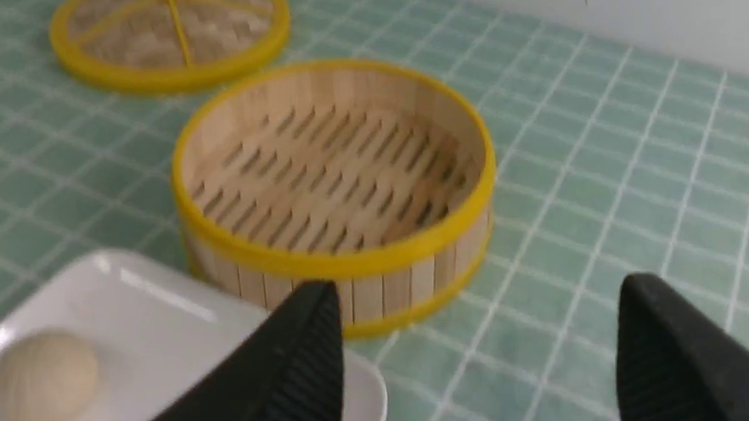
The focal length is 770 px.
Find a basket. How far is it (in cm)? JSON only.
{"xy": [335, 166], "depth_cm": 58.7}
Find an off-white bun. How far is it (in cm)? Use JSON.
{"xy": [47, 366], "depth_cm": 41.8}
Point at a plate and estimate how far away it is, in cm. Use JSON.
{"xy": [165, 326], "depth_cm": 48.4}
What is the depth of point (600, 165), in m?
0.645
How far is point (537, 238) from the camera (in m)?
0.572
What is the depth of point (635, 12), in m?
0.785
